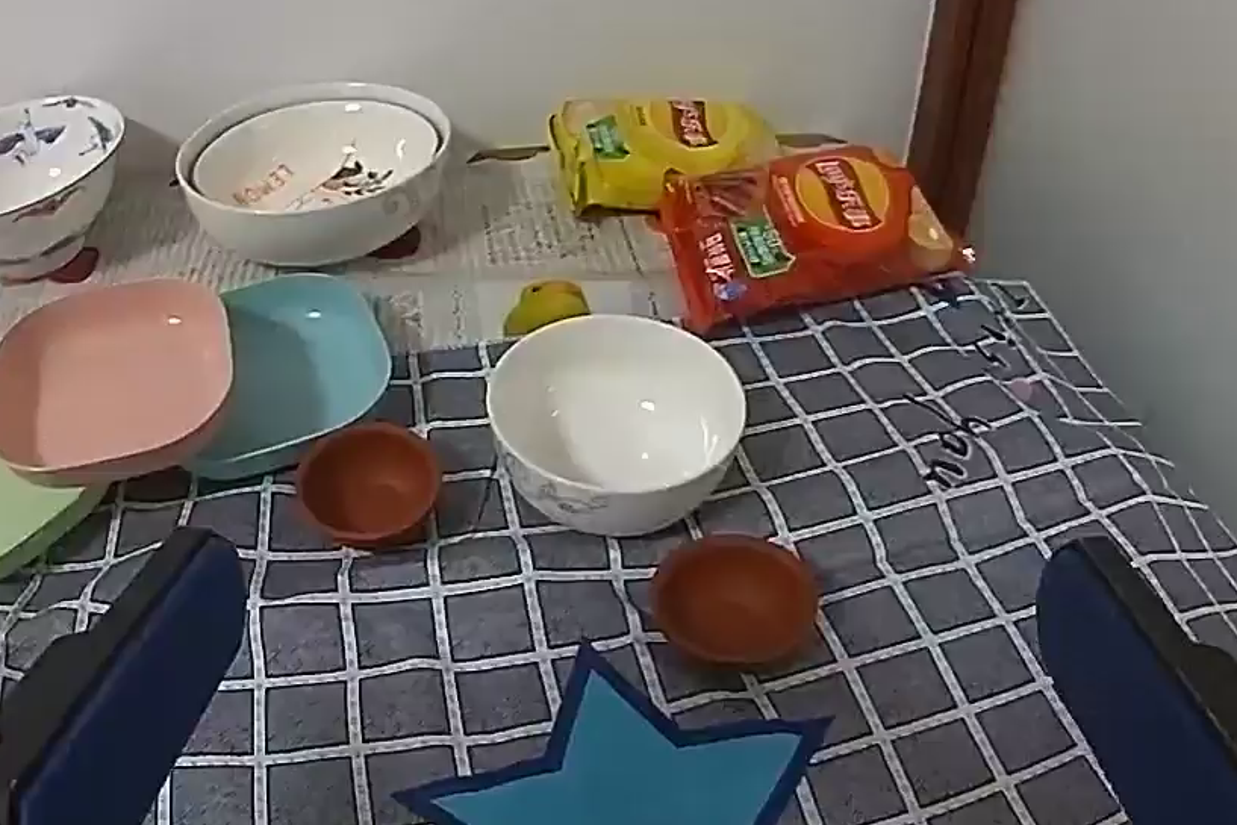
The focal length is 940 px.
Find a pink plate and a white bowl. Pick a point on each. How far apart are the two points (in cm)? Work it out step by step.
Pink plate: pixel (114, 379), depth ≈ 45.5 cm
White bowl: pixel (610, 414), depth ≈ 48.4 cm
Gap across the image ≈ 27.5 cm
Depth gap = 48.4 − 45.5 = 2.9 cm
Straight-line distance = √(gap across the image² + depth gap²) = √(27.5² + 2.9²) = 27.7 cm
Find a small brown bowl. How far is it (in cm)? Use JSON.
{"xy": [367, 482], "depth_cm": 44.4}
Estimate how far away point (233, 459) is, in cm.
43.0
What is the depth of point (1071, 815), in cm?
31.4
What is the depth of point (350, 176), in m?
0.684
